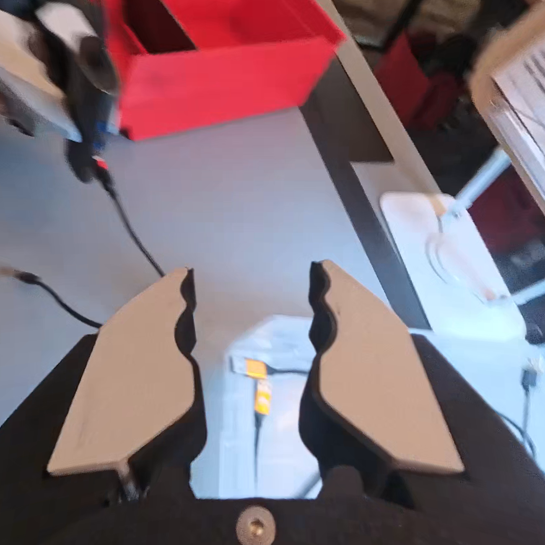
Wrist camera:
Prompt: How far away from the viewer does the hub near (x=93, y=63) sit, in meters? Just the number.
Response: 0.165

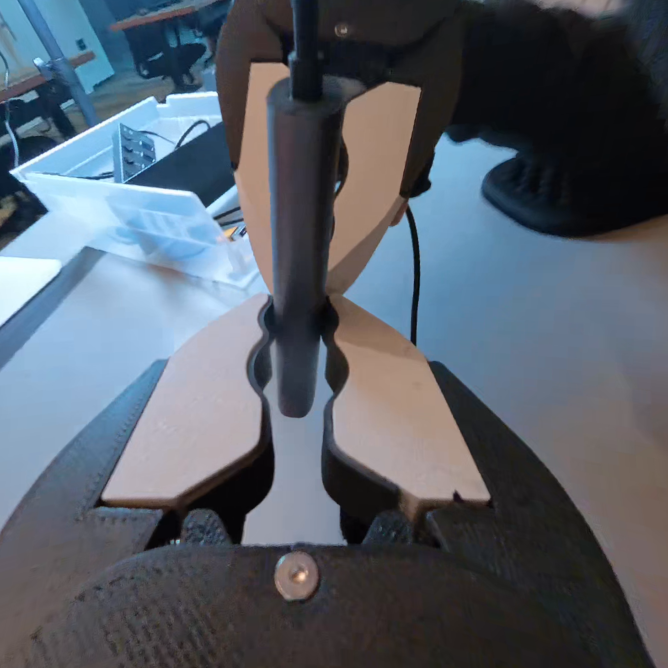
Prompt: How far away from the viewer does the grey USB hub near (x=297, y=217) sit, in meters? Just the number.
Response: 0.083

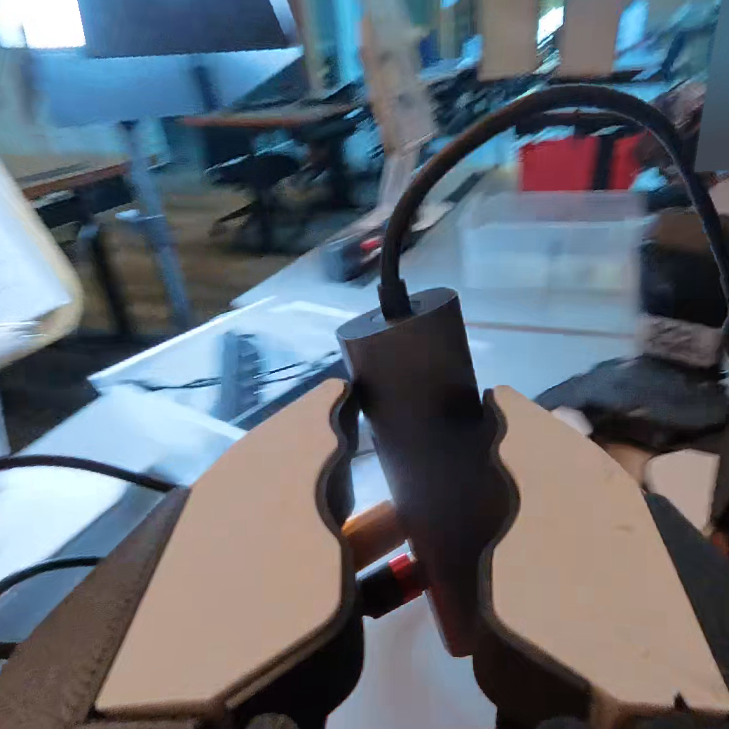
Prompt: How far away from the viewer does the hanging dark screen near (x=177, y=5) sit, in meters? Just the number.
Response: 0.508

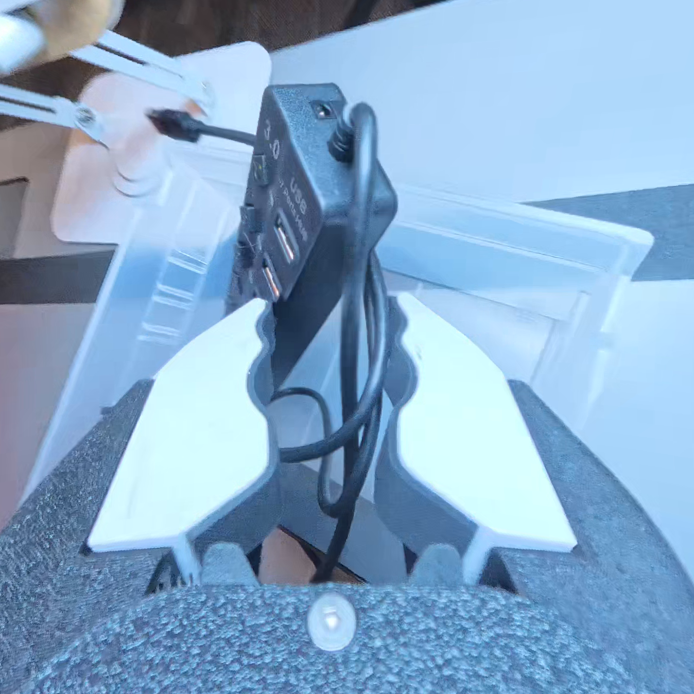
Prompt: How far away from the viewer does the black multi-port USB hub near (x=309, y=205) sit, in meters? Just the number.
Response: 0.103

